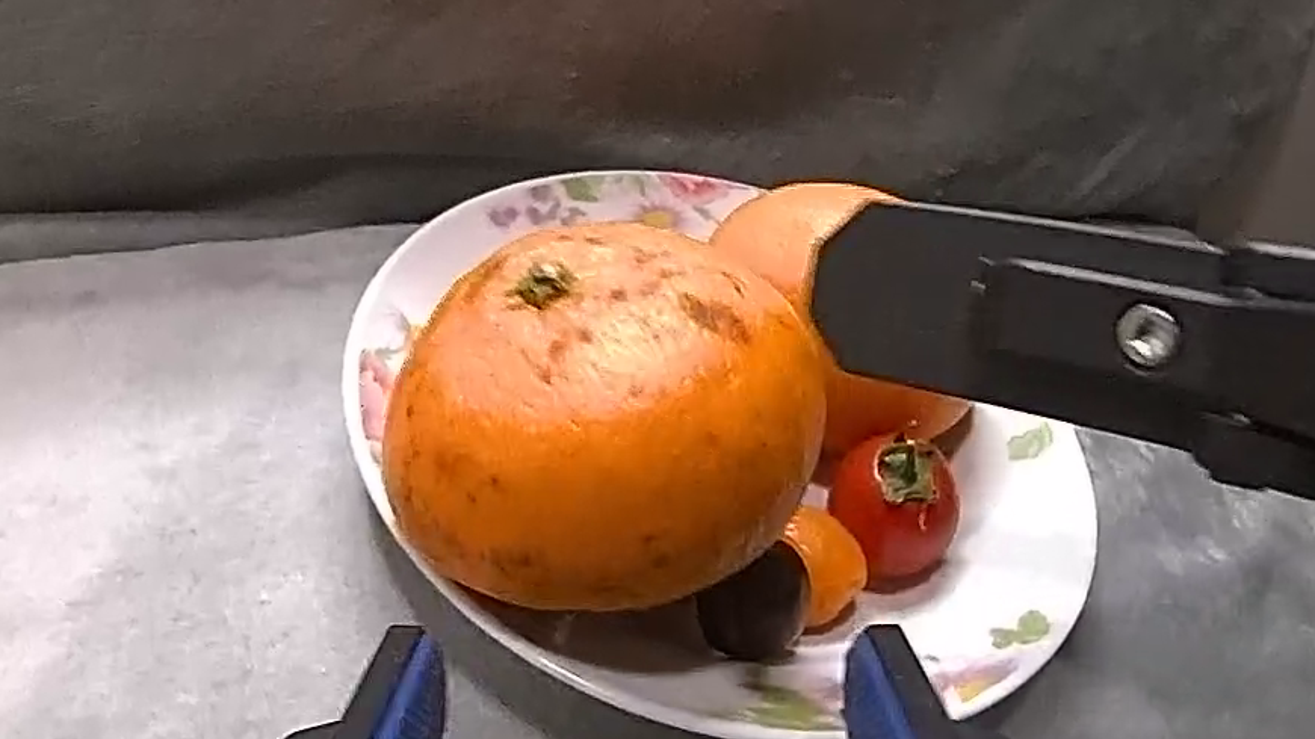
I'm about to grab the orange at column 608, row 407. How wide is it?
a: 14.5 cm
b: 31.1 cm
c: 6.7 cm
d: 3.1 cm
c

